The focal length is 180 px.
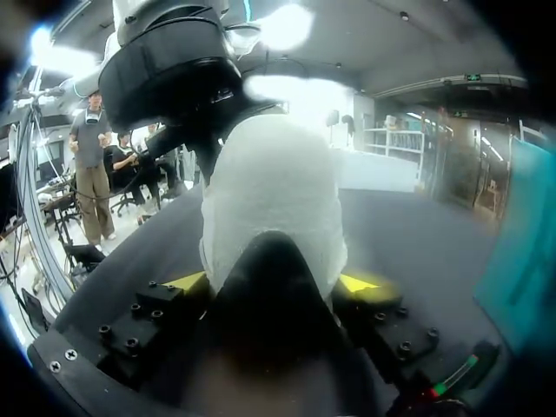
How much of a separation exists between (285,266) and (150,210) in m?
2.872

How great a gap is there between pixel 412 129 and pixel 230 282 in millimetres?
3948

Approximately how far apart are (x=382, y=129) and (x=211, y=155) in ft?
15.540

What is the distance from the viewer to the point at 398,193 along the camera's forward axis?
1.451 feet

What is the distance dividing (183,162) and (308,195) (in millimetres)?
2301

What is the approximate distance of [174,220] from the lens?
253 mm

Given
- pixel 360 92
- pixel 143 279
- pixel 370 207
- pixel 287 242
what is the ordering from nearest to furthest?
pixel 287 242, pixel 143 279, pixel 370 207, pixel 360 92

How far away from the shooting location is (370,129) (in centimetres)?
408.8

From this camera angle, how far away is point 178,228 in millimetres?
227

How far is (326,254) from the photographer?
0.083 metres

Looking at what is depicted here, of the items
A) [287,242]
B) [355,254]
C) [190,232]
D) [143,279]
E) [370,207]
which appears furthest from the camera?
[370,207]

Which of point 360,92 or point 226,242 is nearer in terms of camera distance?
point 226,242

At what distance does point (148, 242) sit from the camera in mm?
189

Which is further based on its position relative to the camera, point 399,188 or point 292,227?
point 399,188

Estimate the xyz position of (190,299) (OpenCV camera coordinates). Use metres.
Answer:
(-0.040, 0.044, 0.077)

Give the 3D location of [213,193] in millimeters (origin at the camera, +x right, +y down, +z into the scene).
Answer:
(-28, -8, 85)

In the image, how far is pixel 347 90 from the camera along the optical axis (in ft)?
13.146

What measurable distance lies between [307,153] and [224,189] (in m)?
0.041

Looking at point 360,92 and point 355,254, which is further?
point 360,92

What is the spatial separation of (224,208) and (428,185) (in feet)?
11.933

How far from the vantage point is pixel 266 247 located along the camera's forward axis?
2.89 inches

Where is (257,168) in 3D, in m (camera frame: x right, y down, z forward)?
(-0.006, -0.019, 0.079)

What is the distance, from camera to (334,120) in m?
4.132
